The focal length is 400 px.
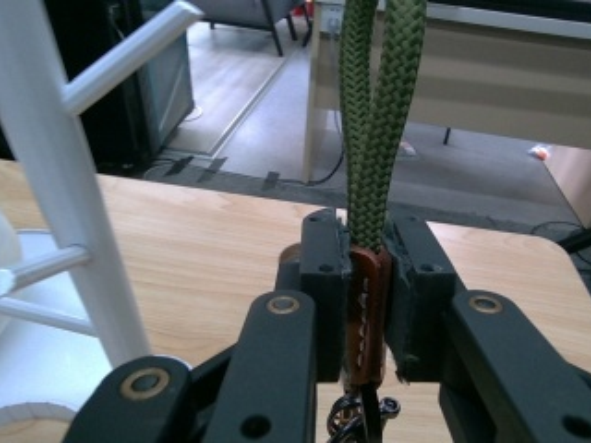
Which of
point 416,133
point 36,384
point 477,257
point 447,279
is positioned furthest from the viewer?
point 416,133

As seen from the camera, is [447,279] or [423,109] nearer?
[447,279]

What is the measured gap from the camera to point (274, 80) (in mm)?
2681

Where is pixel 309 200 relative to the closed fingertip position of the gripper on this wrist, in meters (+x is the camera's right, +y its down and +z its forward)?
(0.040, -0.090, 1.483)

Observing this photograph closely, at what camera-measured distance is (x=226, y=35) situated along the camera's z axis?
348.8 cm

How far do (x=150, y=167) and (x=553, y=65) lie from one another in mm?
1542

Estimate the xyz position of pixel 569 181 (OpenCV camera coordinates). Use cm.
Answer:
(124.0, -18.0, 171.2)

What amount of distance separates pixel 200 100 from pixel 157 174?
0.813 m

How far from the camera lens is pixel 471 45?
1.244m

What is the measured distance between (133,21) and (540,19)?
50.15 inches

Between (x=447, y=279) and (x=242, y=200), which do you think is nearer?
(x=447, y=279)

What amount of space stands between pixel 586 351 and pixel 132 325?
0.315 meters

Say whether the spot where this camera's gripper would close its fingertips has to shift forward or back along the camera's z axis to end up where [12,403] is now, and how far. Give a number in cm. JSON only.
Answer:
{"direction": "forward", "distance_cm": 12.2}

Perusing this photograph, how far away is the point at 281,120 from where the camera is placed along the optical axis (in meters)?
2.178

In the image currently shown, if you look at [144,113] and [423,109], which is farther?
[144,113]

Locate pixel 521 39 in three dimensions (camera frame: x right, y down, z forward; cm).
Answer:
(71.3, -57.4, 120.4)

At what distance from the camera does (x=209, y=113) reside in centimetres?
218.7

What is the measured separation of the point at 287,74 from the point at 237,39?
35.96 inches

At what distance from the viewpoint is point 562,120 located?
1339mm

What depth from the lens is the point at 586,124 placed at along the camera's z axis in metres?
1.330

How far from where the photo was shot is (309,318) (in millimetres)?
69

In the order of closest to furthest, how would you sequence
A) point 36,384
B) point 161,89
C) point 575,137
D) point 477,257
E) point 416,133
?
point 36,384, point 477,257, point 575,137, point 161,89, point 416,133

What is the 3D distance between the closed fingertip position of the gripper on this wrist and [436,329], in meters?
0.039

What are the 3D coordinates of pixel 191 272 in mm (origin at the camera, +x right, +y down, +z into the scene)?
(-85, 42, 338)

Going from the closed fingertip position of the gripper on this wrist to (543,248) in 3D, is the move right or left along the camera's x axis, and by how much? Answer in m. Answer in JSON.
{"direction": "right", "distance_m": 0.230}

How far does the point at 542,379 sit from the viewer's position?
0.052 m

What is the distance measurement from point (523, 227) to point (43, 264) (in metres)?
1.720
